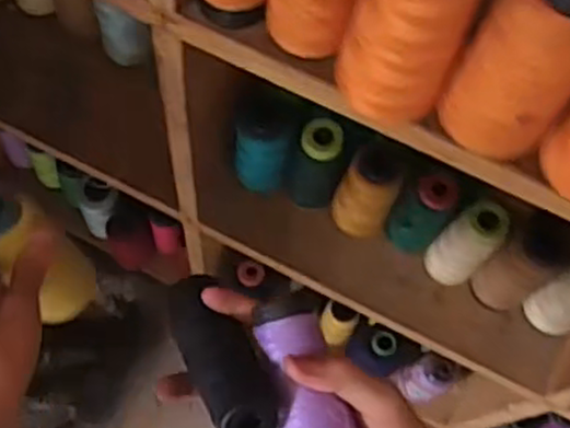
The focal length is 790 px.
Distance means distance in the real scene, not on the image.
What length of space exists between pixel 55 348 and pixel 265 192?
1.734ft

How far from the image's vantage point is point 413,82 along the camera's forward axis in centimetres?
36.5

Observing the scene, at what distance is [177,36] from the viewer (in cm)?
42.5

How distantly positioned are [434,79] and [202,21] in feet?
0.41

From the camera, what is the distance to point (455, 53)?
0.35 m

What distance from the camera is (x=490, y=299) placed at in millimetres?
684

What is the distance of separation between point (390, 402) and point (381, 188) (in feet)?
0.84

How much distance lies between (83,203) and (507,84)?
26.89 inches

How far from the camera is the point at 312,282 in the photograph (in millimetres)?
707

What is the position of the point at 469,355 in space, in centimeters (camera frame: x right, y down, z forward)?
(15.5, 12.0, 69.7)

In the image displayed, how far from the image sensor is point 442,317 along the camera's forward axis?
698 mm

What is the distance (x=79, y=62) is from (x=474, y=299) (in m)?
0.42

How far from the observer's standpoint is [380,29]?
33.0 centimetres

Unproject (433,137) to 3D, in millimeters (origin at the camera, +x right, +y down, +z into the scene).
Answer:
(71, -37, 392)

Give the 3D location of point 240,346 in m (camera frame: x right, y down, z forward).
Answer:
(-0.025, 0.071, 0.426)

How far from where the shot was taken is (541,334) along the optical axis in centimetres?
68.7

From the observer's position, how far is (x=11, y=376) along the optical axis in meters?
0.41
